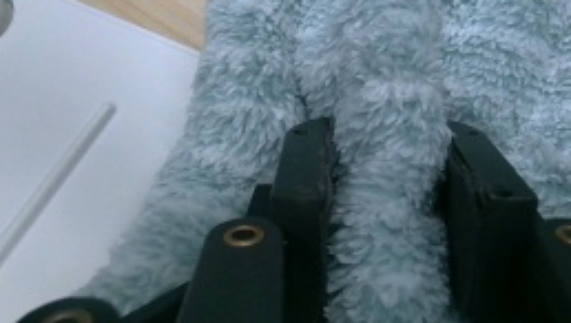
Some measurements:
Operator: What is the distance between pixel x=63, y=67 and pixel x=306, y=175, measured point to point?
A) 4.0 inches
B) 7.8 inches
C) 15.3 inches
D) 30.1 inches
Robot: A)
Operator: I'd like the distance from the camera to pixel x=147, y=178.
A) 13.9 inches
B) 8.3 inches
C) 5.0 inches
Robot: C)
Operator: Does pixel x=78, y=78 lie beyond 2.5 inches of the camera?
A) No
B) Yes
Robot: B)
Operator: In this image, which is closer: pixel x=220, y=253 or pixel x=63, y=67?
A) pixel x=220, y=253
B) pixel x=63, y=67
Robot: A)
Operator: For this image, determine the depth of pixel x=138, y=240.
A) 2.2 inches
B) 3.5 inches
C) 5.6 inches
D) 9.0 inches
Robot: B)
